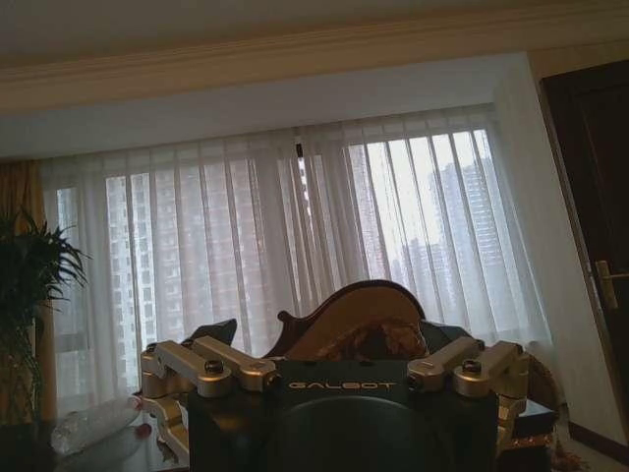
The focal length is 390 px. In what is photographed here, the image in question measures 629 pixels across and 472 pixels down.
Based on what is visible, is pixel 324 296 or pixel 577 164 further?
pixel 324 296

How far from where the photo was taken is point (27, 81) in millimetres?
2144

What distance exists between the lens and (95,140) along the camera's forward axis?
8.658 feet

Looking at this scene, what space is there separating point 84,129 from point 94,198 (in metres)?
0.680

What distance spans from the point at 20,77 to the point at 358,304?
90.25 inches

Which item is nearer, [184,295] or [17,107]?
[17,107]

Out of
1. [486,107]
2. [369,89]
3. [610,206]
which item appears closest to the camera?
[610,206]

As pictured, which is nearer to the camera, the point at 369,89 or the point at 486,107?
the point at 369,89

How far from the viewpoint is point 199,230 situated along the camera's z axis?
9.587 feet

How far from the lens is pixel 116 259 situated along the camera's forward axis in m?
2.878

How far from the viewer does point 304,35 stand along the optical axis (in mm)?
2172

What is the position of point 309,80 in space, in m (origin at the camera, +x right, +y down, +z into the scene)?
(-0.011, -0.909, 2.212)

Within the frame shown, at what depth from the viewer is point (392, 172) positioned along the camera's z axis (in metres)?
3.050

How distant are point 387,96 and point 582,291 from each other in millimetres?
1638

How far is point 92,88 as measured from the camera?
214.4 cm

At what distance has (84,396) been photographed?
2.716m

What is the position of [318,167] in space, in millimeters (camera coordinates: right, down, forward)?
(63, -557, 3056)

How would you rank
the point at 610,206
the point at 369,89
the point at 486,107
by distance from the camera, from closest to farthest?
the point at 610,206, the point at 369,89, the point at 486,107

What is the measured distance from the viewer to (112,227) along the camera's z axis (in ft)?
9.569

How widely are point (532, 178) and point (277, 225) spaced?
1730mm

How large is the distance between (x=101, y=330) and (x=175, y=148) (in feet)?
4.842

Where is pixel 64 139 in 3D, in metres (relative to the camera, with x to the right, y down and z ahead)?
(-1.649, -0.660, 2.550)

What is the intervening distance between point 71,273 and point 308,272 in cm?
156.7
